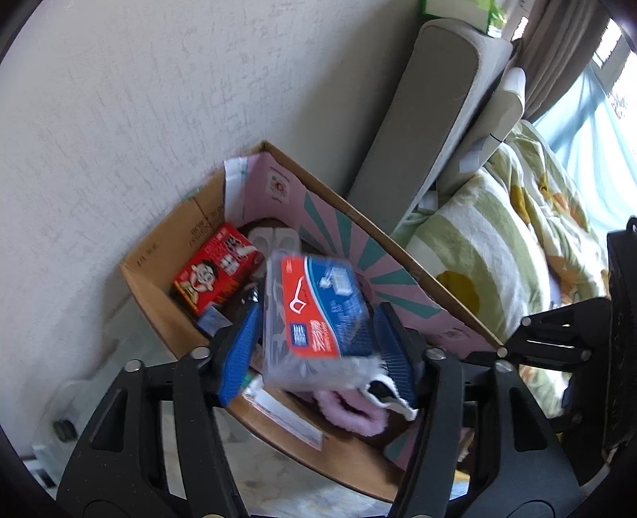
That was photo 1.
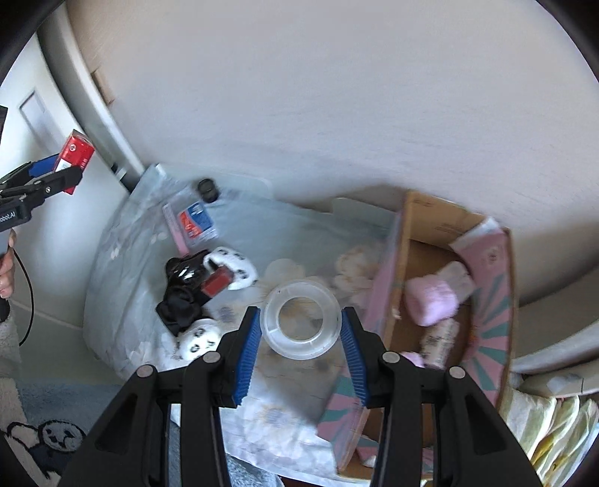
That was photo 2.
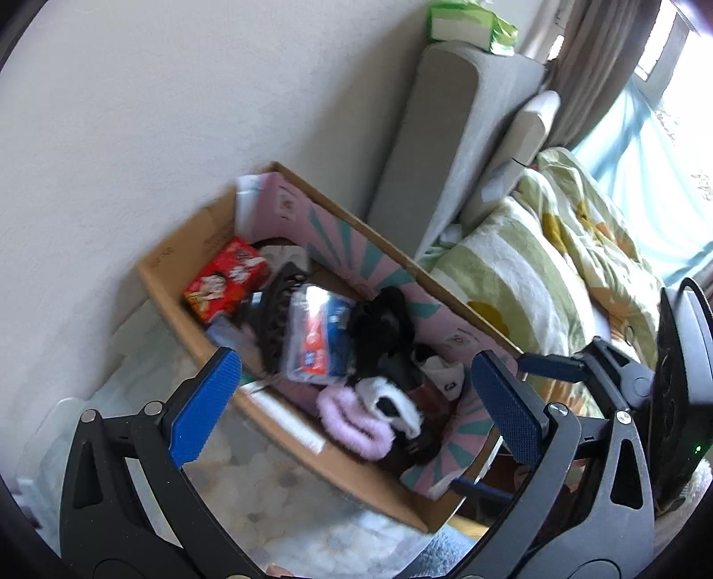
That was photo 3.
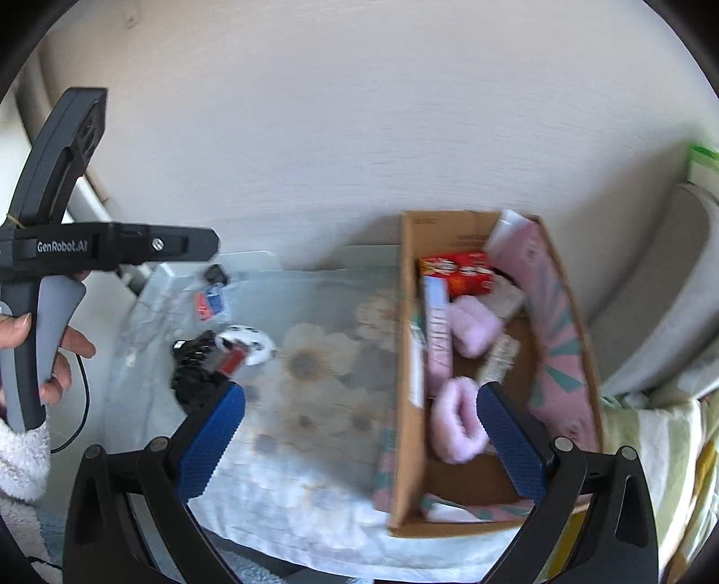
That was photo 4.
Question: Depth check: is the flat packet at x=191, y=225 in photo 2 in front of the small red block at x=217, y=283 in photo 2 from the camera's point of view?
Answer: no

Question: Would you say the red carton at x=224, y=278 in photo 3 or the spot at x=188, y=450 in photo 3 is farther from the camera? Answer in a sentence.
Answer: I think the red carton at x=224, y=278 in photo 3.

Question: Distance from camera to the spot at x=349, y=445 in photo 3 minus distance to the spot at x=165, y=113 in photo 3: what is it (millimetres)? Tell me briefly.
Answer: Approximately 79 millimetres.

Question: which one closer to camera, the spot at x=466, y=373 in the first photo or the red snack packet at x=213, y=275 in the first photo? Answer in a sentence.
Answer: I'd say the spot at x=466, y=373 in the first photo.

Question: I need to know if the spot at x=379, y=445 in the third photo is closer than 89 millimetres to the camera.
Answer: no

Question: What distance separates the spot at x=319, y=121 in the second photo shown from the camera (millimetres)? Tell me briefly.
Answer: Roughly 228 millimetres.

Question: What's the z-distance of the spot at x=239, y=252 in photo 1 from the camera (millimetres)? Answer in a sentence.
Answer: I'd say 227 millimetres.

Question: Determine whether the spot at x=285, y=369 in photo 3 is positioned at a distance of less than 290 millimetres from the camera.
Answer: yes

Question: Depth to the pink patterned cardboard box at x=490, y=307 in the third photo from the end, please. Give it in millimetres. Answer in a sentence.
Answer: The pink patterned cardboard box at x=490, y=307 in the third photo from the end sits about 212 millimetres away.

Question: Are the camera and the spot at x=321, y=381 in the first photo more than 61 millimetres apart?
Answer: yes

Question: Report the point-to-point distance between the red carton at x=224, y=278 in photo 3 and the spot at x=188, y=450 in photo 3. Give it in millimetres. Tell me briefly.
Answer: Estimated: 221 millimetres.

